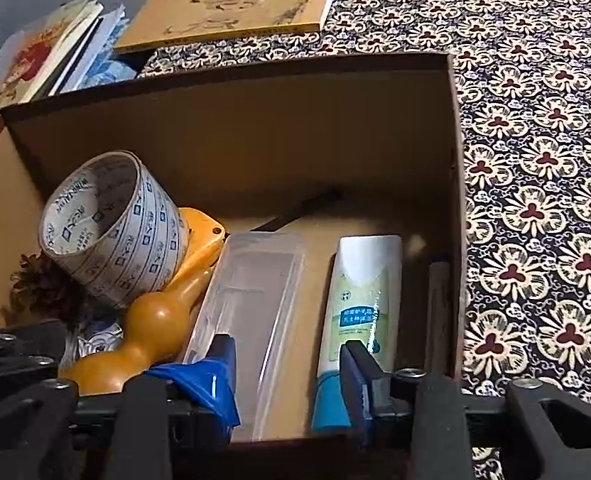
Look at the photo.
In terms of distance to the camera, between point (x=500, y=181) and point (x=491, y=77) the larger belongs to point (x=491, y=77).
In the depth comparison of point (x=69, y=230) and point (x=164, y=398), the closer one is point (x=164, y=398).
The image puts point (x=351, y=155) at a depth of 33.4 cm.
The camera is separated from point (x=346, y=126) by 31.6 cm.
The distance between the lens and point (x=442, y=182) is 33.4 cm.
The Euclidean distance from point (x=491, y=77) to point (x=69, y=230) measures 34.9 cm.
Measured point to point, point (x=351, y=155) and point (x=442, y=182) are 6.1 cm apart.
